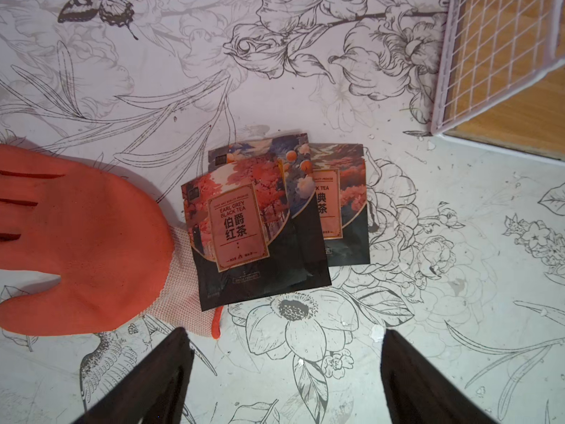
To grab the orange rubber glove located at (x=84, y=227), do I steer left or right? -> left
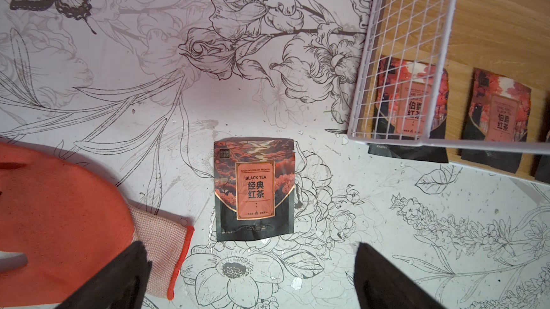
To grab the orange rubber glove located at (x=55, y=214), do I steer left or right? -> left
